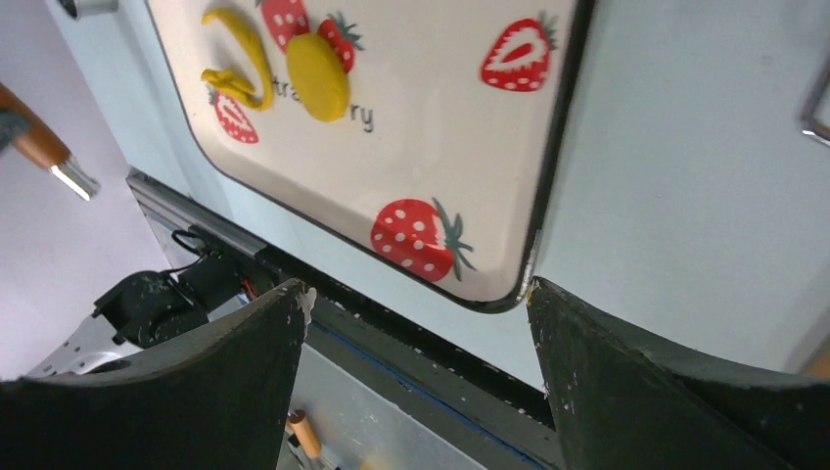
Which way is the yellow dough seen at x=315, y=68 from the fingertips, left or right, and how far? It comes to 6.3 cm to the left.
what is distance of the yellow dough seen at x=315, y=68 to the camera Roughly 25.7 cm.
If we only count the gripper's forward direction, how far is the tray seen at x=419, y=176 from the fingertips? The tray seen at x=419, y=176: 11.5 cm.
